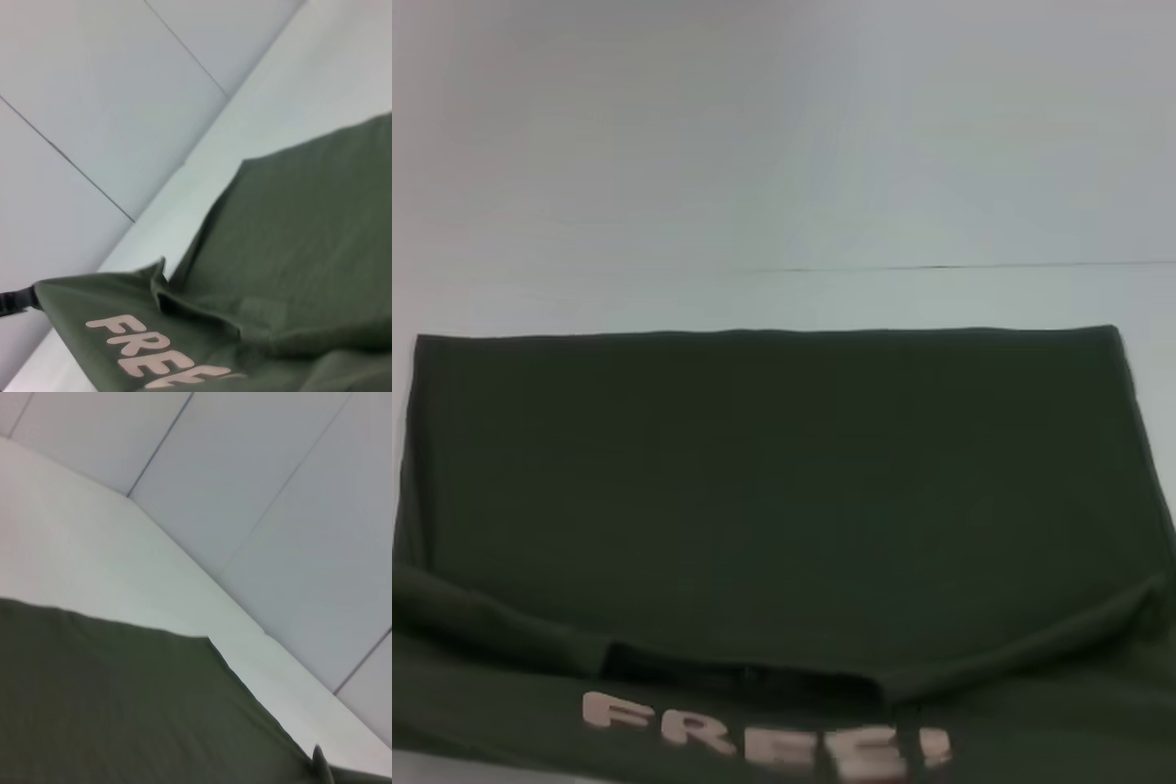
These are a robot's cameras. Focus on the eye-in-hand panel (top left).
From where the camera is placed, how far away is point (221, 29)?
118.7 centimetres

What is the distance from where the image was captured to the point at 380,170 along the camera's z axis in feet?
1.565

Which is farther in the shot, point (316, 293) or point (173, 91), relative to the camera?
point (173, 91)

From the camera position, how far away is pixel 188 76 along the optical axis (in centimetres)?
113.1

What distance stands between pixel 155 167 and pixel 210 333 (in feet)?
2.056

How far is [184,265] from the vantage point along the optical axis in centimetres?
63.2

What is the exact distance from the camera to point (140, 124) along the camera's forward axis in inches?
41.62

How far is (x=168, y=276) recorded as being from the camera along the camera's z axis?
2.205ft

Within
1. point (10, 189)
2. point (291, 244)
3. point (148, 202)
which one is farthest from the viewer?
point (148, 202)

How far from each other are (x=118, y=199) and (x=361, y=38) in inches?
21.21

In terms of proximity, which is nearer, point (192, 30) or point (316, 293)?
point (316, 293)

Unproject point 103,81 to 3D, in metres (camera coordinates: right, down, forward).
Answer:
(-0.190, -0.237, 1.021)

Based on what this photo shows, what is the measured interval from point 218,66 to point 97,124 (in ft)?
1.134

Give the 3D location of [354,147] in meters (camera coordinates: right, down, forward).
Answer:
(0.172, -0.053, 0.548)

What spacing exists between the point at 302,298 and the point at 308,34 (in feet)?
2.534

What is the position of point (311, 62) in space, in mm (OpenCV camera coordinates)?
(206, -238, 897)

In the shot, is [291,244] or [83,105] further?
[83,105]

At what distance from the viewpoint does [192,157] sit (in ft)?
3.448

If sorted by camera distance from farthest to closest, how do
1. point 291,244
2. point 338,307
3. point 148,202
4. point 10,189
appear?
point 148,202, point 10,189, point 291,244, point 338,307

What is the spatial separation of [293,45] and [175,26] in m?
0.266

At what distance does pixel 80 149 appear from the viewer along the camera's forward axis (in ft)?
3.232

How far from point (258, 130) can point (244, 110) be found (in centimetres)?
16.6

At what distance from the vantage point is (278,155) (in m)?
0.686
